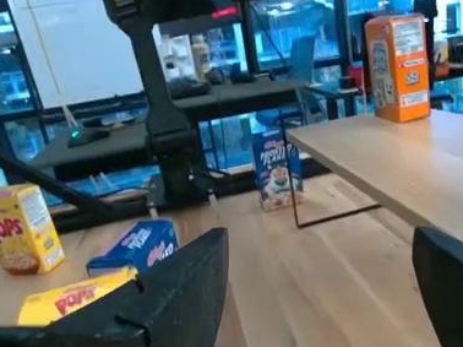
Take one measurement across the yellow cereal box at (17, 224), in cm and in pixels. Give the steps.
True size ≈ 12.8 cm
Opposite edges: (2, 187), (37, 272)
Size in the image = √((37 − 2)² + (272 − 187)²) = 92 px
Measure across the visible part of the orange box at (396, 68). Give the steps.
True size ≈ 6.8 cm
Opposite edges: (372, 71), (428, 65)
Size in the image = √((428 − 372)² + (71 − 65)²) = 56 px
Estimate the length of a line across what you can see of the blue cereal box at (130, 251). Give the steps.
True size ≈ 8.0 cm
Opposite edges: (90, 276), (173, 226)
Size in the image = √((173 − 90)² + (276 − 226)²) = 97 px
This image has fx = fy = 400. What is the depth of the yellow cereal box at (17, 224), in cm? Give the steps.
Distance = focal length × true size ÷ size in the image = 400 × 12.8 ÷ 92 = 55.7 cm
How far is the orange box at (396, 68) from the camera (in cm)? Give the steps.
Distance = focal length × true size ÷ size in the image = 400 × 6.8 ÷ 56 = 48.6 cm
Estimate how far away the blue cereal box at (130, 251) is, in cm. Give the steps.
Distance = focal length × true size ÷ size in the image = 400 × 8.0 ÷ 97 = 33.0 cm
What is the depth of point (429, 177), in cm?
30.2
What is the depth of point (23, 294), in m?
0.51
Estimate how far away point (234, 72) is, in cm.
155.1
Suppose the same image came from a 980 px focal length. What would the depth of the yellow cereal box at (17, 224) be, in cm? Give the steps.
Distance = focal length × true size ÷ size in the image = 980 × 12.8 ÷ 92 = 136.3 cm
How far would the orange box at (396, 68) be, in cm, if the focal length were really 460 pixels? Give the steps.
Distance = focal length × true size ÷ size in the image = 460 × 6.8 ÷ 56 = 55.9 cm
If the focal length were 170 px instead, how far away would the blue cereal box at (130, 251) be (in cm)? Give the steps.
Distance = focal length × true size ÷ size in the image = 170 × 8.0 ÷ 97 = 14.0 cm
